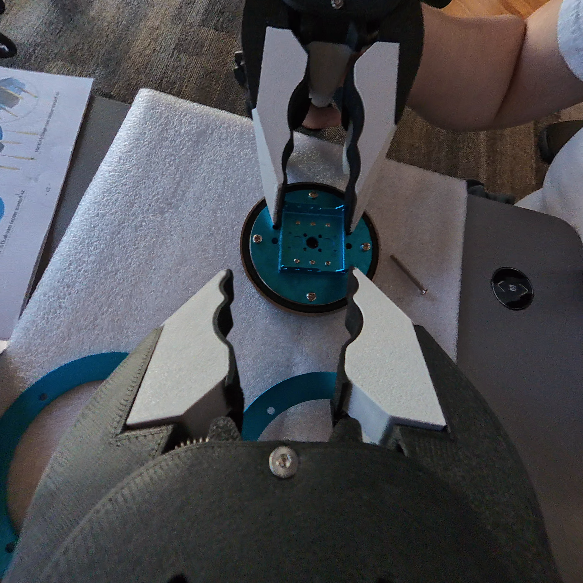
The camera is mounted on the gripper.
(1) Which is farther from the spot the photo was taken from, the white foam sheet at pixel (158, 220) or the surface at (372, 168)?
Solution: I think the white foam sheet at pixel (158, 220).
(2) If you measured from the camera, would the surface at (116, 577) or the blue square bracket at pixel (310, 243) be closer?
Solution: Going with the surface at (116, 577).
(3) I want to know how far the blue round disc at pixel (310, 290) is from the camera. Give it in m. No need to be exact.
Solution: Estimated at 0.15 m.
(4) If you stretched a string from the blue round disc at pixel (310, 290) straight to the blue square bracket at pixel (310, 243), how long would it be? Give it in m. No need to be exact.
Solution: That's roughly 0.03 m.
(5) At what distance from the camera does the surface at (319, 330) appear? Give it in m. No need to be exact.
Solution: Roughly 0.17 m from the viewpoint.
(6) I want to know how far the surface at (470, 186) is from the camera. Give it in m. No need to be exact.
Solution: 0.37 m.
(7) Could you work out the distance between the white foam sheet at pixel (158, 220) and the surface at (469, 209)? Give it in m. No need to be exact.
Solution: Looks like 0.25 m.
